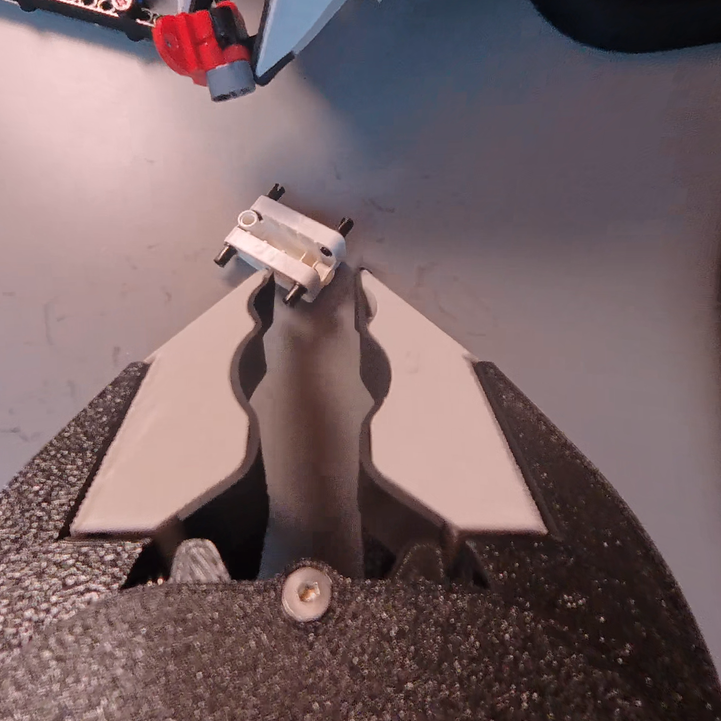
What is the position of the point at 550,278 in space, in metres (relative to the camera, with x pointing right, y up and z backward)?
(0.077, 0.035, -0.184)

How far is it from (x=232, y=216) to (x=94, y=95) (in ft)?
0.27

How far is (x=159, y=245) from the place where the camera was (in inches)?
6.16

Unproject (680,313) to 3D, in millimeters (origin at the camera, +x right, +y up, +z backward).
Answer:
(131, 21, -192)

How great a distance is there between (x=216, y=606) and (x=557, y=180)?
0.21 metres

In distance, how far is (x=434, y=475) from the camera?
75mm

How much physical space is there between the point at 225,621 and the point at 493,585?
0.04 metres

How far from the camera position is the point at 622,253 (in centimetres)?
19.2

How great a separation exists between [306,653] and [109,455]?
4.6 cm

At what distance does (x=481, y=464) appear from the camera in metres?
0.08

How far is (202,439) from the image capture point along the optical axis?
0.08 m

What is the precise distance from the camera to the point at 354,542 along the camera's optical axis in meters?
0.15

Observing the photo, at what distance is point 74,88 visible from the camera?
161 mm

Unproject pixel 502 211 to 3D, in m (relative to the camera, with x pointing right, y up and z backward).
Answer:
(0.060, 0.065, -0.186)

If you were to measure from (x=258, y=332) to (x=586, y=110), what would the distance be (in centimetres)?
19.9

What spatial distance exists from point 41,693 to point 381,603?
0.04 m

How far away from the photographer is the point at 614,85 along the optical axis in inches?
8.24

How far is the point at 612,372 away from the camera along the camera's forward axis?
7.13 inches
